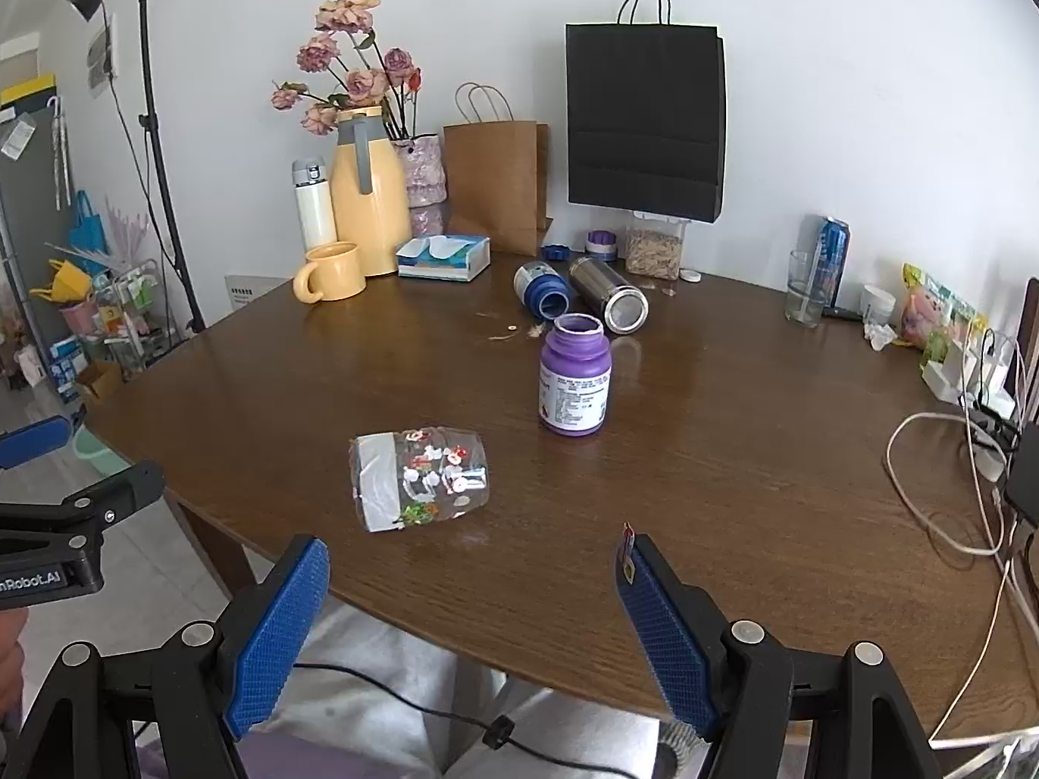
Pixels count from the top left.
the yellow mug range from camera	0.682 m
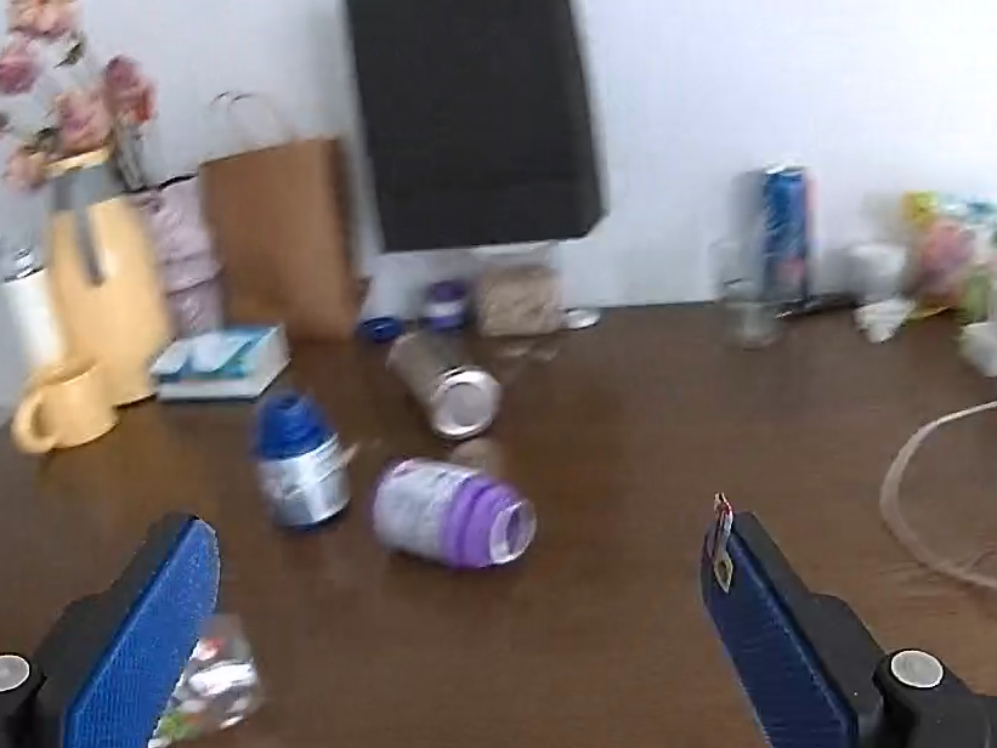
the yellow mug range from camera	0.739 m
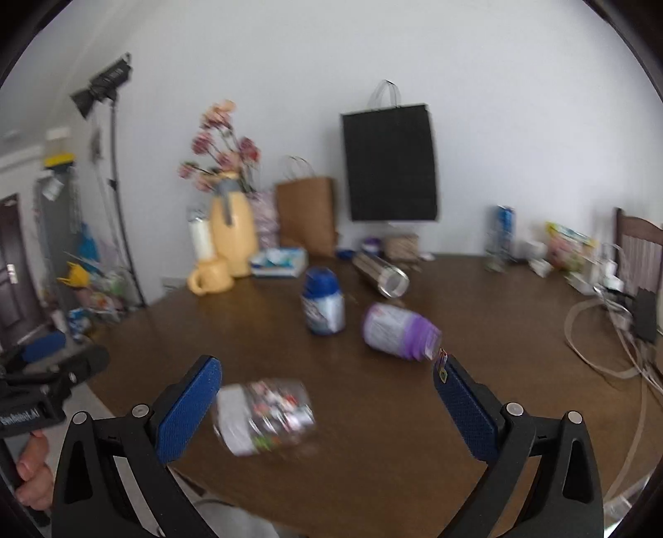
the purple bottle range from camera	0.314 m
